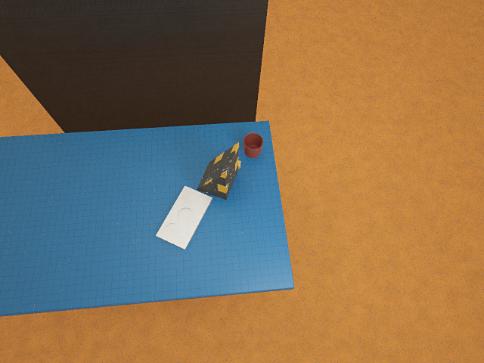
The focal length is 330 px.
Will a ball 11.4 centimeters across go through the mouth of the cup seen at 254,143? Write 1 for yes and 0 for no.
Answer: 0
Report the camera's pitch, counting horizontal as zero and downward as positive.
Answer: 65°
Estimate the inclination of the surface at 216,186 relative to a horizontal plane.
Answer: 90°
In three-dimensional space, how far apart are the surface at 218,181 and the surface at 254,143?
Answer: 25.1 centimeters
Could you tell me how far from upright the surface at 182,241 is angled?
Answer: 90°
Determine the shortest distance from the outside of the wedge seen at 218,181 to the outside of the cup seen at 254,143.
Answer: 6.0 centimeters
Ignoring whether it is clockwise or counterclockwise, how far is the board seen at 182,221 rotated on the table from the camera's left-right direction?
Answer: 66°
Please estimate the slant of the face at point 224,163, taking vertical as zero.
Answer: 29°
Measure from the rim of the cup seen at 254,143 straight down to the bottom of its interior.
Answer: 6.0 centimeters
